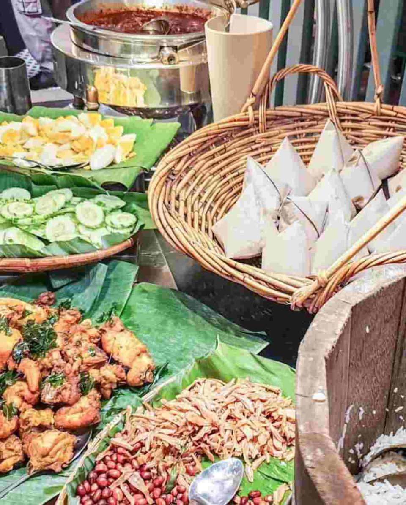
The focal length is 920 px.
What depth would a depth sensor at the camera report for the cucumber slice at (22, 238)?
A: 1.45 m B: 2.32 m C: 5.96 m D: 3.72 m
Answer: A
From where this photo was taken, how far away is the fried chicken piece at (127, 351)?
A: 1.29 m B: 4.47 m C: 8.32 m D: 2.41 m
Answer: A
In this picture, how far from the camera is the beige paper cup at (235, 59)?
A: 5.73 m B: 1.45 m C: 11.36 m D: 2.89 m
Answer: B
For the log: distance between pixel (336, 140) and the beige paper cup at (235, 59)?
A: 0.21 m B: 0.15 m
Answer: A
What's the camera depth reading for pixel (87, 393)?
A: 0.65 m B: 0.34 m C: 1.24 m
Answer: C
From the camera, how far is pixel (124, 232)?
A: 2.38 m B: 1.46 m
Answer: B
